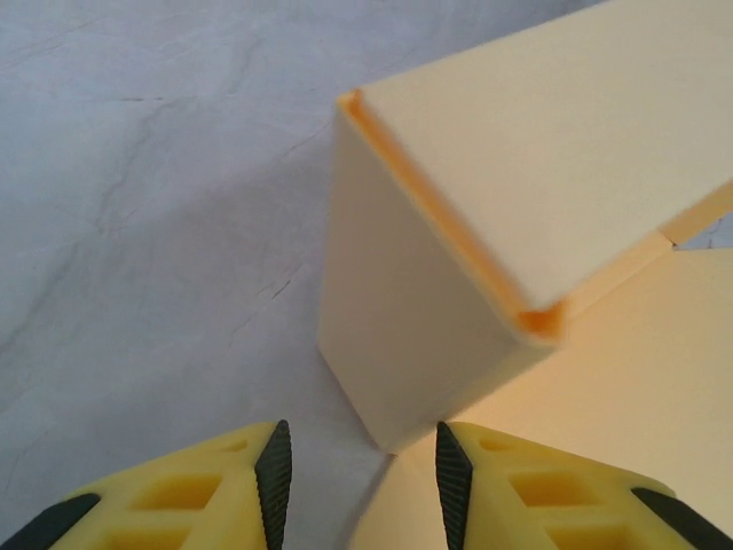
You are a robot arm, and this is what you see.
What distance separates the spot at pixel 229,464 from the camera in cm? About 7.1 cm.
Work out how far the spot at pixel 544,387 is from the spot at pixel 269,532. (Unit: cm) About 11.0 cm.
What's the distance from my viewpoint to the spot at pixel 456,494 in cm? About 7.7 cm.
So how far away from us is the spot at pixel 269,532 in this picture in cm? About 7.5 cm.
Looking at this photo, is the spot at pixel 99,36 farther from the camera than the spot at pixel 544,387? Yes.
